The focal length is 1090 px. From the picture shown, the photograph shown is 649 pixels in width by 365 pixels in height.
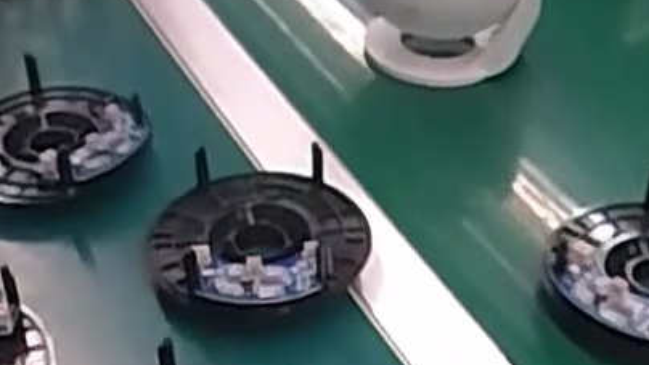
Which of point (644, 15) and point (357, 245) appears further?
point (644, 15)

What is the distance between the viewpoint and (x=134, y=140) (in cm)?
56.3

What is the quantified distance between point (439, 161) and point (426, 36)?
10.4 centimetres

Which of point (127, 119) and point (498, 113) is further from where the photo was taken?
point (498, 113)

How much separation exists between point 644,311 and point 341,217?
147 millimetres

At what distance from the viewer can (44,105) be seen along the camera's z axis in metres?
0.601

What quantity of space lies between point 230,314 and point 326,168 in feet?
0.392

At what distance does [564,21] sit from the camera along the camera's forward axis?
99.2cm

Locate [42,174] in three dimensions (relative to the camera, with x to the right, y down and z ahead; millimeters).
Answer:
(-140, -4, 548)

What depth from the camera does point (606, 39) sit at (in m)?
1.016

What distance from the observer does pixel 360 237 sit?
0.518 meters

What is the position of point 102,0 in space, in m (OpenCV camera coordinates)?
(-0.147, -0.120, 0.724)

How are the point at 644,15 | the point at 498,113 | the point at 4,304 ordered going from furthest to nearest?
the point at 644,15, the point at 498,113, the point at 4,304

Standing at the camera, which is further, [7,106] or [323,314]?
[7,106]

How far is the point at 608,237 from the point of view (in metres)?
0.526

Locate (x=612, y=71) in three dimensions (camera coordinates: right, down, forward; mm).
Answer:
(277, -106, 1040)

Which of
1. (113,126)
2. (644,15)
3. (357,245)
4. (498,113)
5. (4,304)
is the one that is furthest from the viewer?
(644,15)

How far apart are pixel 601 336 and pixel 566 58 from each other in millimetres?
584

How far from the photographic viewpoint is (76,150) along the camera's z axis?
556 millimetres

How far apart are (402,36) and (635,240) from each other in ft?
0.768

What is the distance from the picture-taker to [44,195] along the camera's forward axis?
55.0cm

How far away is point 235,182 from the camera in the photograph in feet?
1.792

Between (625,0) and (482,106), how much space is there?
343mm
